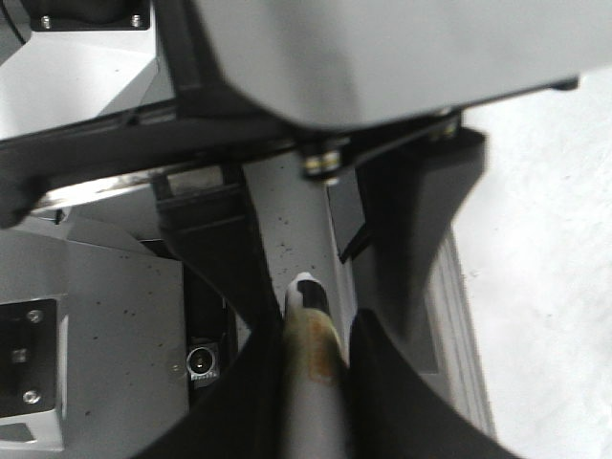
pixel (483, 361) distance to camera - 25 cm
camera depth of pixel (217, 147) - 11 cm
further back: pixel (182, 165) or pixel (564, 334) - pixel (564, 334)
